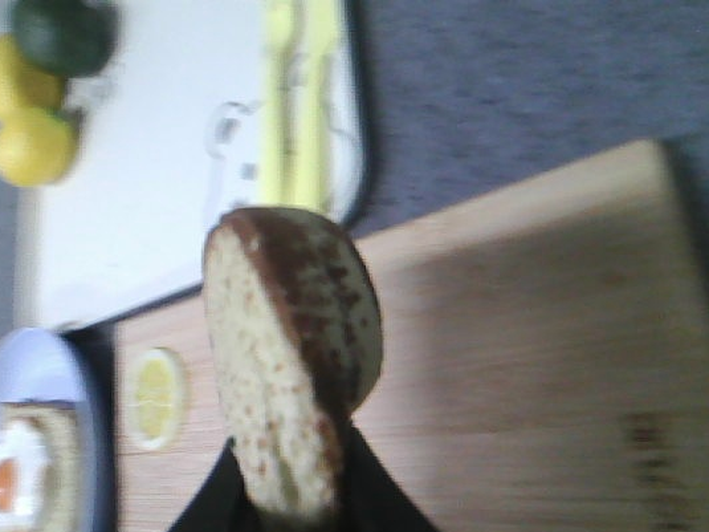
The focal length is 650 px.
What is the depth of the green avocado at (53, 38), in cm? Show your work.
True span: about 7.6 cm
Edge pixels: (15, 38), (114, 38)
Span in pixels = 114 - 15 = 99 px
Distance = focal length * true span / span in pixels = 650 * 7.6 / 99 = 49.9 cm
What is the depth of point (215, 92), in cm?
42.0
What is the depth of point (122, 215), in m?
0.47
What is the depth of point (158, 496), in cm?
35.8
